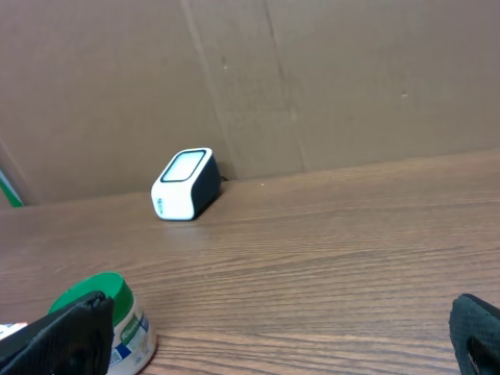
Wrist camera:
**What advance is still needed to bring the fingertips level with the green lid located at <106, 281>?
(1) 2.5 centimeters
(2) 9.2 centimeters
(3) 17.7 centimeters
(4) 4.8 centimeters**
3

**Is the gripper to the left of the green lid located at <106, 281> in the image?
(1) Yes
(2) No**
2

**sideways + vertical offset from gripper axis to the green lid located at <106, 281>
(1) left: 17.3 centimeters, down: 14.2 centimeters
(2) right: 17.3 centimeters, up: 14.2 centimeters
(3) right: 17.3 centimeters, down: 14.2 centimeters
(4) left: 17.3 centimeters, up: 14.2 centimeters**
1

